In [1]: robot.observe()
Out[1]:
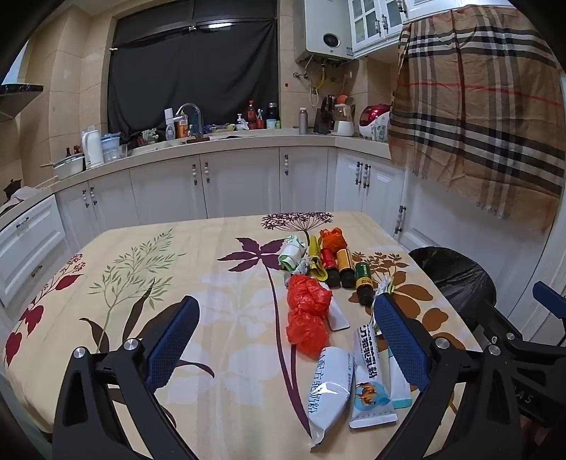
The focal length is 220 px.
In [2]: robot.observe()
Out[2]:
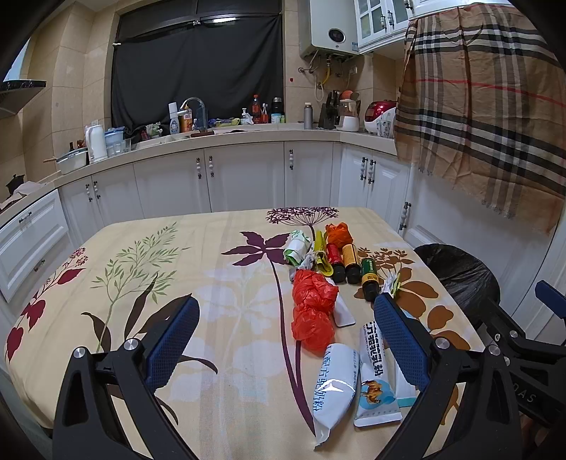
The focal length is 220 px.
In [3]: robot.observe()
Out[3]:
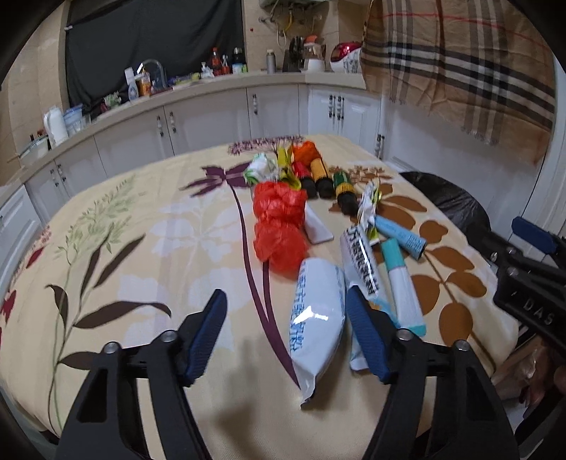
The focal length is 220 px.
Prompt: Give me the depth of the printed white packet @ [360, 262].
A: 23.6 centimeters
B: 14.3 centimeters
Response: B

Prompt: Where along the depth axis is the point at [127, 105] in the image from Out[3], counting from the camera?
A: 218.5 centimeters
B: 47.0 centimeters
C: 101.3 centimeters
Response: C

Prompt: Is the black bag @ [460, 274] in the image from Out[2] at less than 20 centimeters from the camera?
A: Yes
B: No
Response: B

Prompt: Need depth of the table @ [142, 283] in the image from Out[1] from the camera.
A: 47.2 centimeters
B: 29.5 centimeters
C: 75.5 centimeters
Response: B

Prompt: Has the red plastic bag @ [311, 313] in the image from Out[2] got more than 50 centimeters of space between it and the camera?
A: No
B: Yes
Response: A

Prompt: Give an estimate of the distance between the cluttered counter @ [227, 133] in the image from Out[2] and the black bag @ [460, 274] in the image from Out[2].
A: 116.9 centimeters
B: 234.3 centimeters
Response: A

